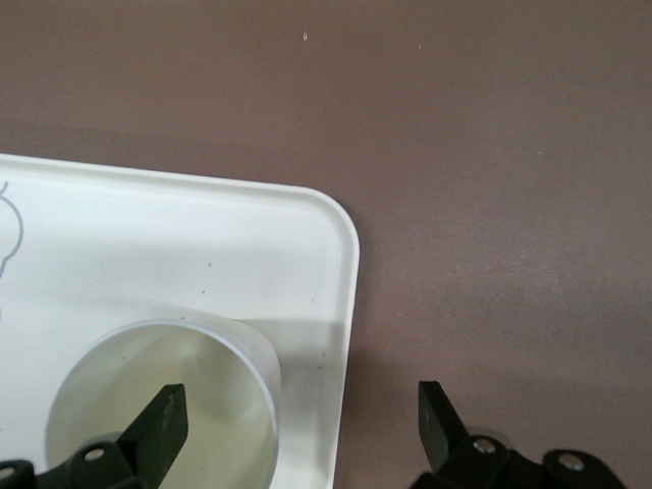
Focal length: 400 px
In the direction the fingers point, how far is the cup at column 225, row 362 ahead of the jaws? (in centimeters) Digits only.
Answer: 4.3
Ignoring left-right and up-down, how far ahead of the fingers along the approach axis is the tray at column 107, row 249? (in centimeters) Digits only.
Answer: 5.6
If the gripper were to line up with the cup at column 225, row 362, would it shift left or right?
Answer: left
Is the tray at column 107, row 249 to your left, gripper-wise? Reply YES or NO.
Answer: YES.
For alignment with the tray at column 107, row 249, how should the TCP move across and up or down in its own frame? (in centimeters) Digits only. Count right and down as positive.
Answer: (-10.8, -5.2)
